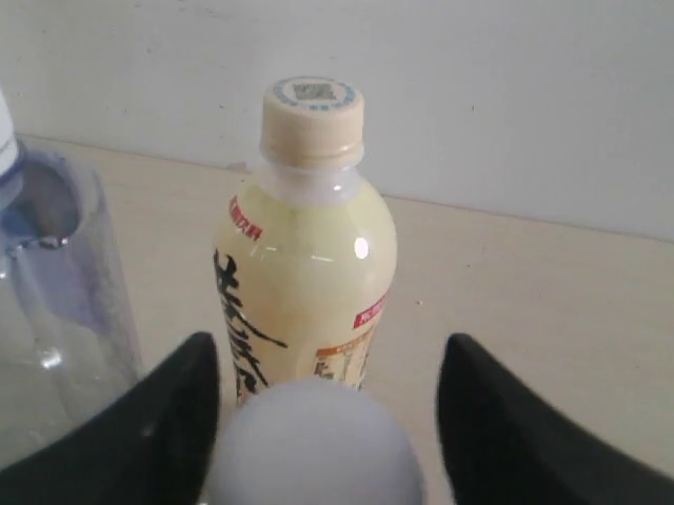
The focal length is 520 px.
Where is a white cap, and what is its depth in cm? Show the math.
Location: (312, 115)
Edges: (262, 121), (362, 123)
Size in the image = √((362 − 262)² + (123 − 121)²) = 100 px
Actual size ≈ 2.8 cm
Depth = focal length × actual size ÷ size in the image = 520 × 2.8 ÷ 100 = 14.6 cm
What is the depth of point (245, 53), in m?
0.45
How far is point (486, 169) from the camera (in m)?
0.47
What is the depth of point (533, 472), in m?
0.07
